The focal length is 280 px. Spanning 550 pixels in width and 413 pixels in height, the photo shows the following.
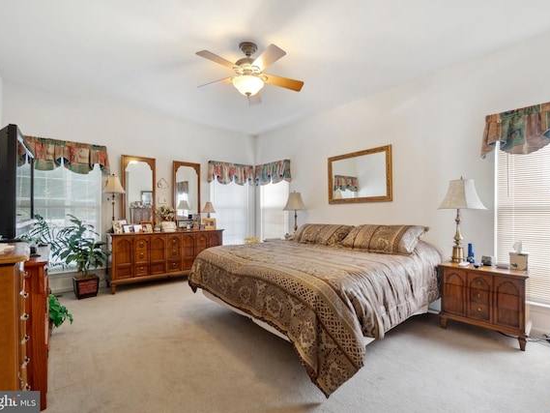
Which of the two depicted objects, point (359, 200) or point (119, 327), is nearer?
point (119, 327)

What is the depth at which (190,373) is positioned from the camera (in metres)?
2.04

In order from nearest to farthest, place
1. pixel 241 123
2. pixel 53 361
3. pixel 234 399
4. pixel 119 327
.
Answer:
pixel 234 399
pixel 53 361
pixel 119 327
pixel 241 123

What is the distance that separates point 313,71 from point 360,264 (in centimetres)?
219

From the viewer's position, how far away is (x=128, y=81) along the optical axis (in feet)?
11.6

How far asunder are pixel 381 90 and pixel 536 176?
198cm

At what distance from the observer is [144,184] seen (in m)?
4.68

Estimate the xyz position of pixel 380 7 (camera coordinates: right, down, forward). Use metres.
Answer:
(0.81, -1.54, 2.17)

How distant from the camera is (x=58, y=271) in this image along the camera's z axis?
4.06 m

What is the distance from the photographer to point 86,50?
2.83 metres

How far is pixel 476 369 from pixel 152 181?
15.4 feet

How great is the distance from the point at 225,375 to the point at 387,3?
2983 mm

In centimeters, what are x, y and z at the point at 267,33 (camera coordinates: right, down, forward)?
(-7, -151, 248)

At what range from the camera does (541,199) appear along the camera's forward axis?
2547 mm

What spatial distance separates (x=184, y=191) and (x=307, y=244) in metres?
2.54

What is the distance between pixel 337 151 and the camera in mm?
4319

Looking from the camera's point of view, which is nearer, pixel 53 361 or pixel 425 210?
pixel 53 361

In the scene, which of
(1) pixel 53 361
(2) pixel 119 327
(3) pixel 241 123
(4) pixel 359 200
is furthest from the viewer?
(3) pixel 241 123

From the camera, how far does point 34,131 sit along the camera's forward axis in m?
3.84

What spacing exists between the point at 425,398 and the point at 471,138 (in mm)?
2534

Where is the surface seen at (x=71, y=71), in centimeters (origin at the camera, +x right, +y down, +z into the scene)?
(-231, -154, 329)

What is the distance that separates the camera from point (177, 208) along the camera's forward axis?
5.00 m

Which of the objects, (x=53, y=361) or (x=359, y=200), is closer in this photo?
(x=53, y=361)
